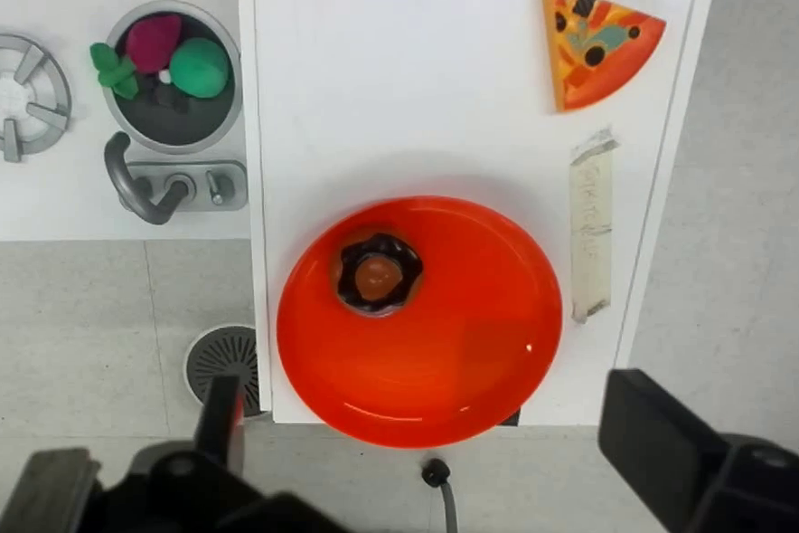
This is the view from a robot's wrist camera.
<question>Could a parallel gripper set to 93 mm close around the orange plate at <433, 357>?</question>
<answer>Nope.</answer>
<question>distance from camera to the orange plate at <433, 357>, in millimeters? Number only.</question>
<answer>464</answer>
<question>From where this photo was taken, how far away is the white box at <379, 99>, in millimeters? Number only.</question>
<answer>395</answer>
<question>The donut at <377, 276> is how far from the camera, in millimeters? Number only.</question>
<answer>419</answer>
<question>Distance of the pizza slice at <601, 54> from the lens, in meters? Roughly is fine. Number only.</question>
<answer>0.36</answer>
